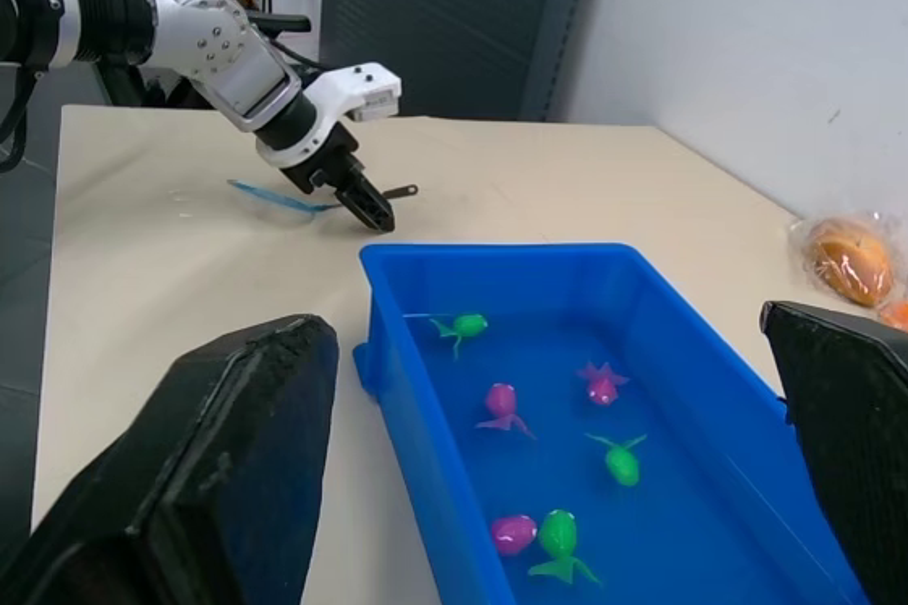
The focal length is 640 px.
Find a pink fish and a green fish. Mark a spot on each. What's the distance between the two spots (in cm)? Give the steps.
Pink fish: at (602, 392), depth ≈ 38.4 cm
Green fish: at (555, 536), depth ≈ 28.7 cm
Gap in the image plane ≈ 6.2 cm
Depth gap = 38.4 − 28.7 = 9.7 cm
Total distance = √(gap in the image plane² + depth gap²) = √(6.2² + 9.7²) = 11.5 cm
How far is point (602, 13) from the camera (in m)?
1.028
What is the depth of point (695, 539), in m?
0.317
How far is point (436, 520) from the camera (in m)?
0.256
